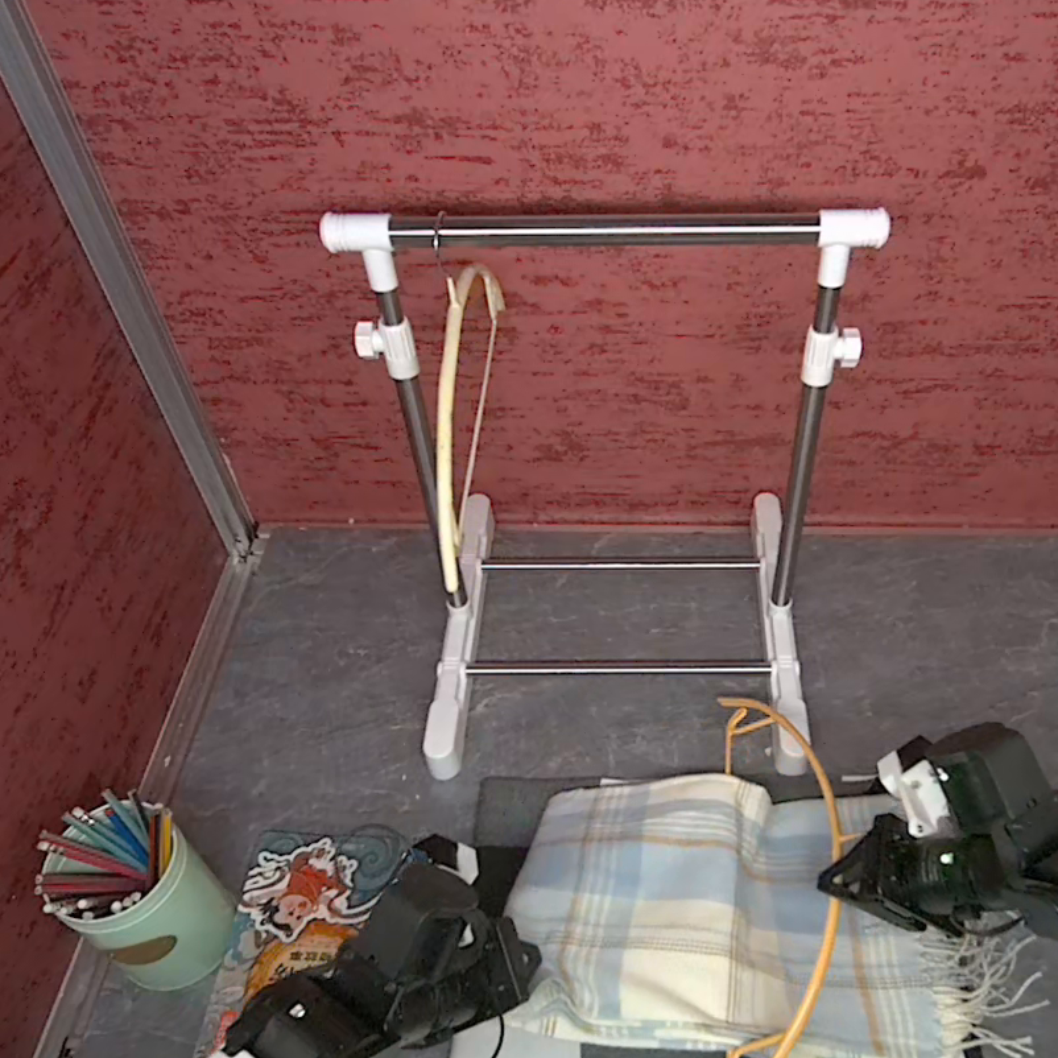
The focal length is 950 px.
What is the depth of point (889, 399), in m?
1.119
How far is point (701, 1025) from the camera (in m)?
0.765
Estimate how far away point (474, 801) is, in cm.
98.3
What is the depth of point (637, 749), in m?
1.031
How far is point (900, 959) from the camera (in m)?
0.856
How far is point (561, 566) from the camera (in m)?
1.184
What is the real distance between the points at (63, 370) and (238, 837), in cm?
47.9
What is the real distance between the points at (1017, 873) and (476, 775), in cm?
57.6
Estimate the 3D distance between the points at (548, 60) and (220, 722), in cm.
74.7
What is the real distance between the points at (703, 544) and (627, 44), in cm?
57.7
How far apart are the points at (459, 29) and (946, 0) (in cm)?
40.8
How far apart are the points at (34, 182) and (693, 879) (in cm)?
87.2
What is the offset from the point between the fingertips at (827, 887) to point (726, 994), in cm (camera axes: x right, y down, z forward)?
-8.6, 8.3, -1.5
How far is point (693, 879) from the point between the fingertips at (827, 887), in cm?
13.2
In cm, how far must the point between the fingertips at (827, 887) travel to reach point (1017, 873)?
21.6
